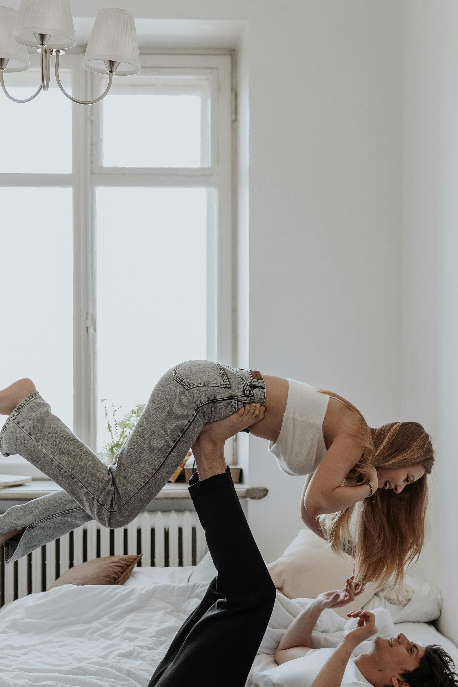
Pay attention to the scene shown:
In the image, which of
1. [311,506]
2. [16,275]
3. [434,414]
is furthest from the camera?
[16,275]

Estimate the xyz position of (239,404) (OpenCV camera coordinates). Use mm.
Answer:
(28, 168, 2174)

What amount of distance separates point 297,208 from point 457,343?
1.17 m

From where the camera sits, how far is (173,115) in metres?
4.28

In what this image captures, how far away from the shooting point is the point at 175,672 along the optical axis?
2.12 metres

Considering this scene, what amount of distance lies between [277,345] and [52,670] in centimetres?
193

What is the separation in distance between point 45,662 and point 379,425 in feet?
6.65

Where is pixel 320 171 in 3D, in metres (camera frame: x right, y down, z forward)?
(0.44, -0.83, 3.96)

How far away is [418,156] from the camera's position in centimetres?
370

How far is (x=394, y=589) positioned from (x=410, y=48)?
247cm

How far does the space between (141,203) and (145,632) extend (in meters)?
2.29

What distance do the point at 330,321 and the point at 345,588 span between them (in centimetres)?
183

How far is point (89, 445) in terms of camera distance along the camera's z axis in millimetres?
4087

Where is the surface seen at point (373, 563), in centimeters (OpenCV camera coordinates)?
(44, 67, 239)

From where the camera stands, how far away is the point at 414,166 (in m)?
3.76

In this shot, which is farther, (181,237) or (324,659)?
(181,237)

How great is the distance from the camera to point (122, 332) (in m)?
4.17

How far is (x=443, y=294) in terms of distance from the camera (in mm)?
3314

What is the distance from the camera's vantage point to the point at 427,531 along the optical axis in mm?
2881

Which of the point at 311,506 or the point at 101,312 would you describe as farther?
the point at 101,312

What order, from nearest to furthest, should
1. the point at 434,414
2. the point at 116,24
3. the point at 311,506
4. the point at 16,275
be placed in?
the point at 311,506, the point at 116,24, the point at 434,414, the point at 16,275

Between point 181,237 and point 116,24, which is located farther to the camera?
point 181,237

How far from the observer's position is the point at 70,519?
7.74 ft
